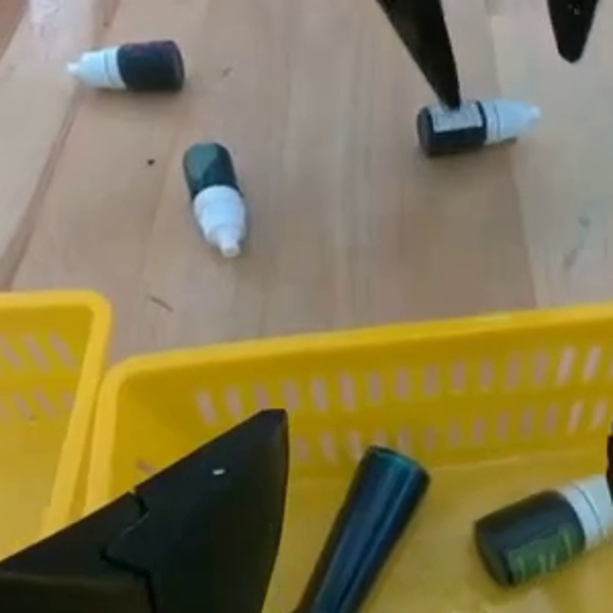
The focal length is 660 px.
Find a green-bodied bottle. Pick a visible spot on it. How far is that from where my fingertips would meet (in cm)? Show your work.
Where the fingertips would meet: at (445, 437), depth ≈ 10.9 cm
Green-bodied bottle: at (542, 534), depth ≈ 16.4 cm
Forward = object depth − fingertip depth = 16.4 − 10.9 = 5.5 cm
Right of the fingertips ≈ 2.9 cm
Down from the fingertips ≈ 3.4 cm
Distance = √(forward² + right² + down²) = √(5.5² + 2.9² + 3.4²) = 7.1 cm
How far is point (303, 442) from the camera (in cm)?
17.8
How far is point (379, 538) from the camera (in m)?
0.171
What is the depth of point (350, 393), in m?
0.165
